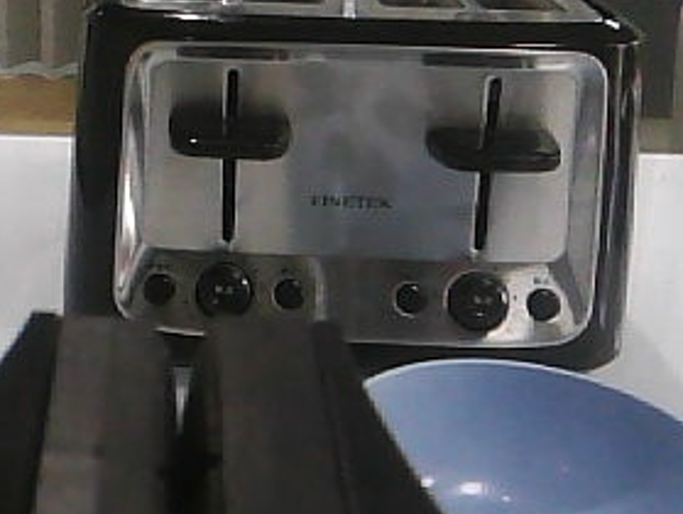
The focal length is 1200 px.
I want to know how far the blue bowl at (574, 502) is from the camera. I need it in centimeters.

47.7cm

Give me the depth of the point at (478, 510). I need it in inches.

18.8in

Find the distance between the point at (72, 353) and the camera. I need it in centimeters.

10.7cm

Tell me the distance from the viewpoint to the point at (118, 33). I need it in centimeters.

50.8cm

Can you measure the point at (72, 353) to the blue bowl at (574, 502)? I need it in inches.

15.5in

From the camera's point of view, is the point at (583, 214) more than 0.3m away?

yes

